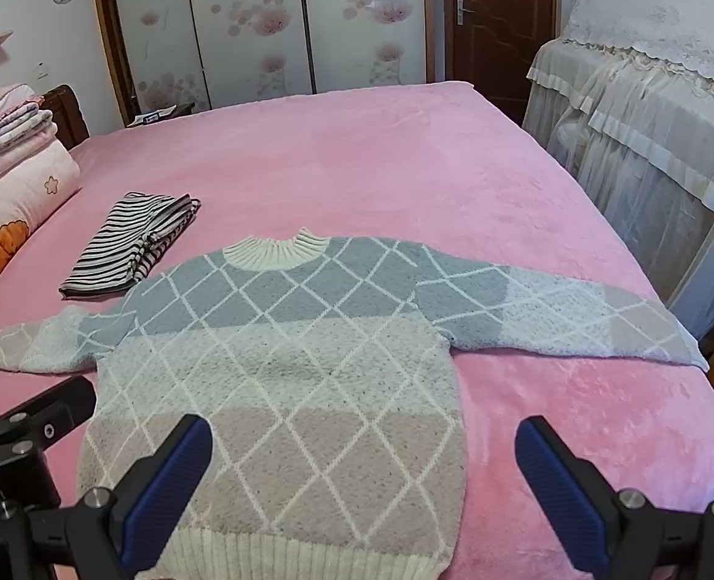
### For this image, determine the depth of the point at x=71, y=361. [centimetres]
42.2 cm

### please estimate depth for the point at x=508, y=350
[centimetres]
40.3 cm

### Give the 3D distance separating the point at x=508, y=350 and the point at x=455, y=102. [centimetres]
108.5 cm

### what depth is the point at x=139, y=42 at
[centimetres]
178.1 cm

